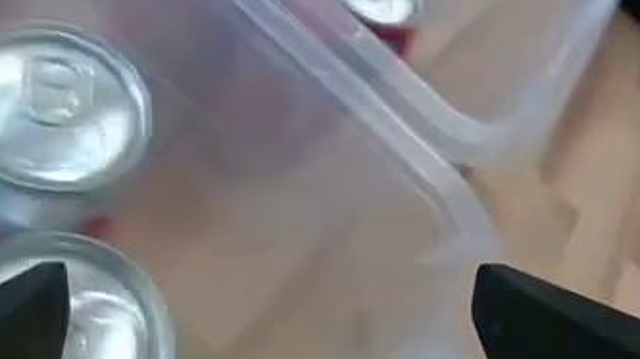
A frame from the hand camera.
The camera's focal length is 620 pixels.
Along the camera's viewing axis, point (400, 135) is 18 centimeters out.
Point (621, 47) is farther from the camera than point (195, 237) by 31 centimeters.
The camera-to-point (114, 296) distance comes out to 14 centimeters.
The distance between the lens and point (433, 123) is 19 centimeters.
